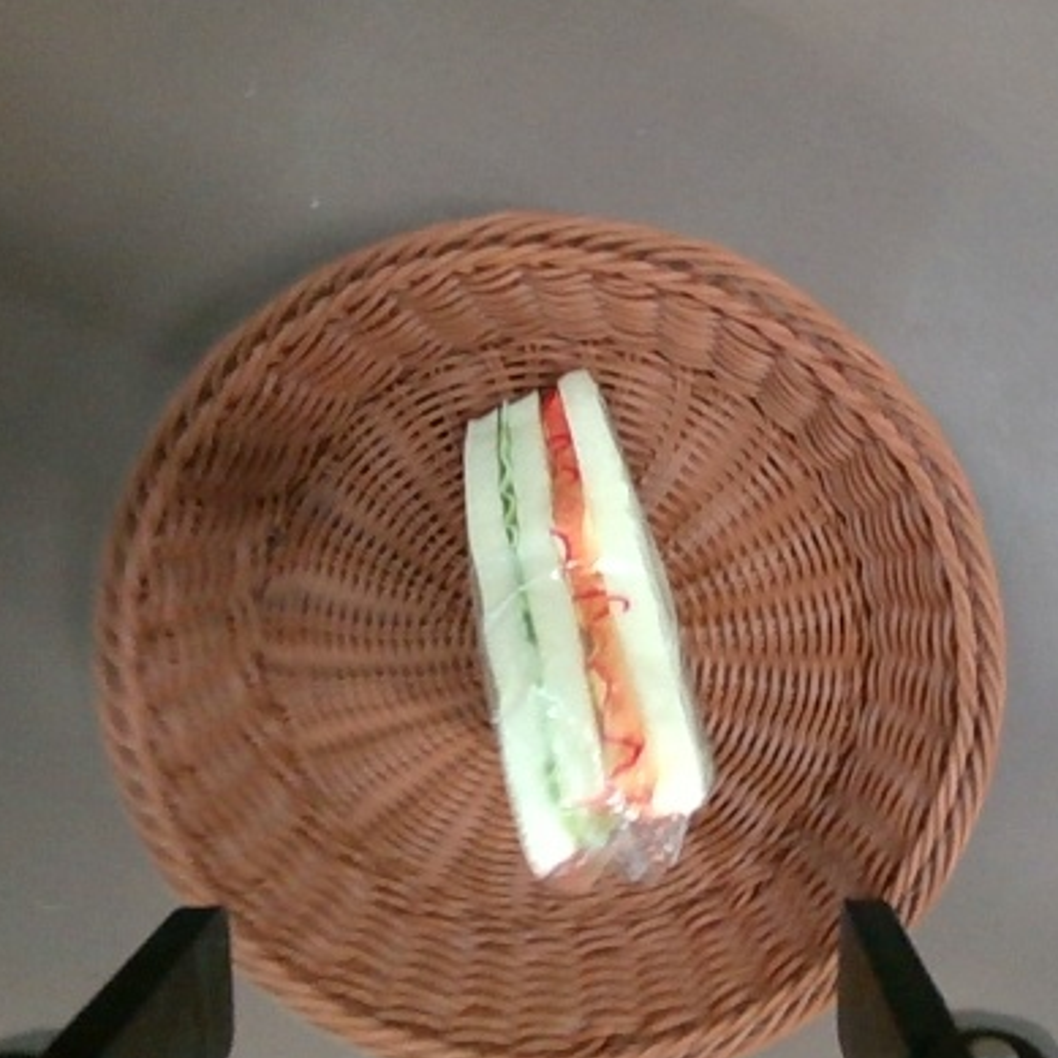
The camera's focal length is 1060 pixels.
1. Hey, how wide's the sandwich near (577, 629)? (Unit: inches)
Around 2.1 in.
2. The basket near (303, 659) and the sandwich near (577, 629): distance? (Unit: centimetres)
Around 14.0 cm.
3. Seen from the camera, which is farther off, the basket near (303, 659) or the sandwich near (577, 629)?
The basket.
